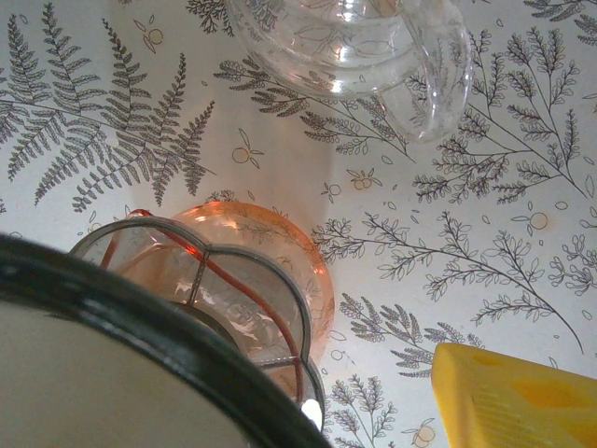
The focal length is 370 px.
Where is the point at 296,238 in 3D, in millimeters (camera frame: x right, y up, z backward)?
(-3, -8, -192)

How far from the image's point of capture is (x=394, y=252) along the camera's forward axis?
0.193m

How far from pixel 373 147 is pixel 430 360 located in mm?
120

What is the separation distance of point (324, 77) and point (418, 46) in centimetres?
5.0

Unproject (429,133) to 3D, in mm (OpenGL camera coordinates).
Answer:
(66, 47, -186)

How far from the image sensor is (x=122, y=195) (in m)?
0.193

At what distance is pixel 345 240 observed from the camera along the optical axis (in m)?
0.193

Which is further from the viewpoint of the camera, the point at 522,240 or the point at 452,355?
the point at 522,240

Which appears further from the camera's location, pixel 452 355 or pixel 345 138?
pixel 345 138

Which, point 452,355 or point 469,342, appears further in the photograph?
point 469,342

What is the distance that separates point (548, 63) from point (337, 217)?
131 mm

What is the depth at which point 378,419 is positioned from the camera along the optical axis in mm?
204

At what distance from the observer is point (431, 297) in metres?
0.195

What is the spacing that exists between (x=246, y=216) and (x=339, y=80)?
84 mm

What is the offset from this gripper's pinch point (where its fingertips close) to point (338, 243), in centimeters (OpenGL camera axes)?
(1.8, 2.5, -10.0)

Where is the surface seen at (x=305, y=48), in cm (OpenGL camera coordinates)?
(0.2, 8.9, -18.3)

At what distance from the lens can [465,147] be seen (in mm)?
187

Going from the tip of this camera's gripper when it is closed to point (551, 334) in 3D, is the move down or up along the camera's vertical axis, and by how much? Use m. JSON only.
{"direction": "down", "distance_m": 0.025}

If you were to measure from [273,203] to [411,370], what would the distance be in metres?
0.119

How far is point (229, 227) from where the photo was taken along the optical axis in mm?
190

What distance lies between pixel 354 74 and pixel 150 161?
0.375 ft

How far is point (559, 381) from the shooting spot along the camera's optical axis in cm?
7.0

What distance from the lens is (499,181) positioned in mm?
188

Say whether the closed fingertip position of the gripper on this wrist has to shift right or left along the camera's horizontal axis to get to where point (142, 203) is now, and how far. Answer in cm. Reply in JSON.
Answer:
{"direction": "left", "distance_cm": 8.6}

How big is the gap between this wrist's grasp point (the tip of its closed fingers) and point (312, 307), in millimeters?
103
